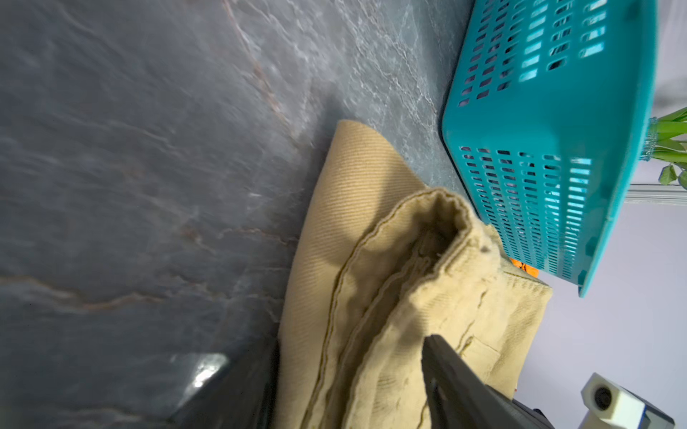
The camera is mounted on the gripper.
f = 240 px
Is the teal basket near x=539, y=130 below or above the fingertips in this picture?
Above
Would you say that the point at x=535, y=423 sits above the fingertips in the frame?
No
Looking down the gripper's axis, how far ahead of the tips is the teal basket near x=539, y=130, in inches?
3.3 in
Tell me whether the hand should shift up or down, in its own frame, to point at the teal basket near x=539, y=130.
Up
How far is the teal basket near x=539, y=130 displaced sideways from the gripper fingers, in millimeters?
Right 116 mm
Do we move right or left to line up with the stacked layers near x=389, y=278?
Right
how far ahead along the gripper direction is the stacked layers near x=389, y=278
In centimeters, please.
1.7 cm
